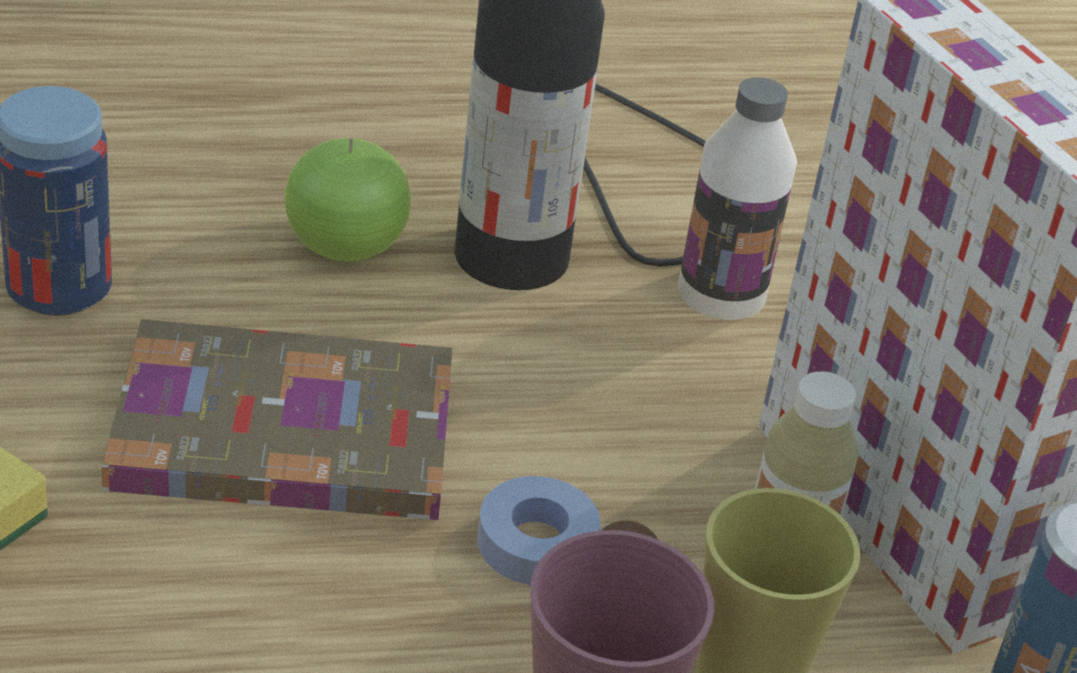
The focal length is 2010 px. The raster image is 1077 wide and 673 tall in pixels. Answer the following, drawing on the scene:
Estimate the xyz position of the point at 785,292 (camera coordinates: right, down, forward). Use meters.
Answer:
(0.162, -0.029, 1.318)

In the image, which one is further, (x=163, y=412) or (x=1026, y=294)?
(x=163, y=412)

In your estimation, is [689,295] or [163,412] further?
[689,295]

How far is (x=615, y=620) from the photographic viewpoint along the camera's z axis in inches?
39.72

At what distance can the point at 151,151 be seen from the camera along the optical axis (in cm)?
136.6

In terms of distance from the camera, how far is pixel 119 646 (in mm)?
1027

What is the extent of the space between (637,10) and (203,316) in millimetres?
510

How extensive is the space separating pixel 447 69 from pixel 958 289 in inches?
22.92

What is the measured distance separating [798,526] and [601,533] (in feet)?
0.371

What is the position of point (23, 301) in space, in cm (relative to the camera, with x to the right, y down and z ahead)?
(-31.1, -2.1, 121.3)

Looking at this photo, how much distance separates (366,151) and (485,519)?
28.3 cm

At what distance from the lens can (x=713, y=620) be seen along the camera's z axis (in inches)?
39.53

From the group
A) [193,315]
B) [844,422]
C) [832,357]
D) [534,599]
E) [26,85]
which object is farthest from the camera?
[26,85]

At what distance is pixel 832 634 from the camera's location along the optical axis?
3.562 ft

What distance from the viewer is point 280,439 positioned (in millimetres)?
1130

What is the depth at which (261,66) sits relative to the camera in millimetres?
1462

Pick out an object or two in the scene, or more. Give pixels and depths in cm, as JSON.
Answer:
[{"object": "cup", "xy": [777, 560], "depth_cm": 104.3}, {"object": "bottle", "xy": [740, 206], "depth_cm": 123.3}]

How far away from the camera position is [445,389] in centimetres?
117.8
